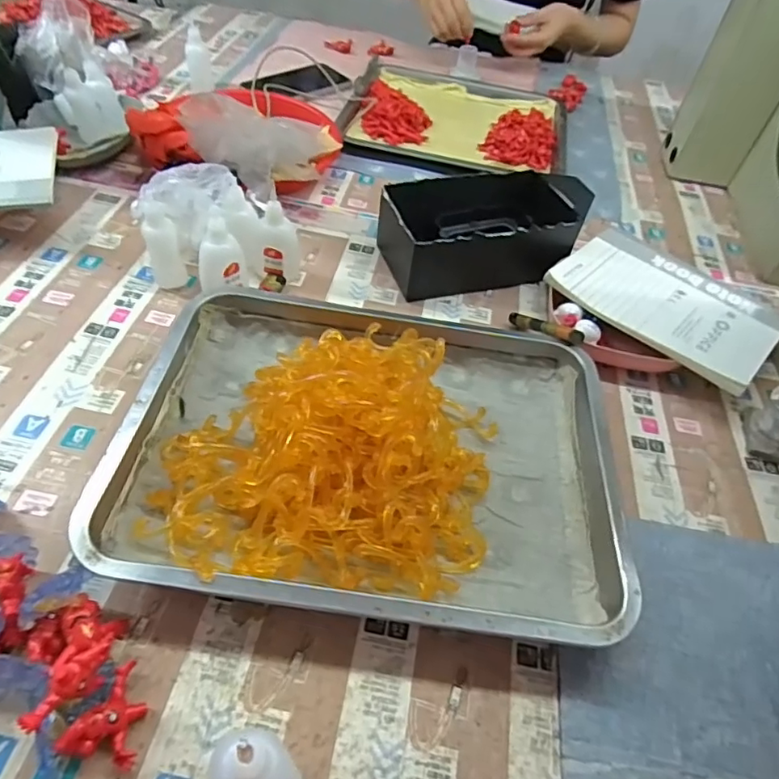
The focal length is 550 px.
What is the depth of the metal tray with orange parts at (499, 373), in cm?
39.1
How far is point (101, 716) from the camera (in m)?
0.28
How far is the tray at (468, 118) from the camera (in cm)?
78.8
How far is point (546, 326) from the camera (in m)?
0.49
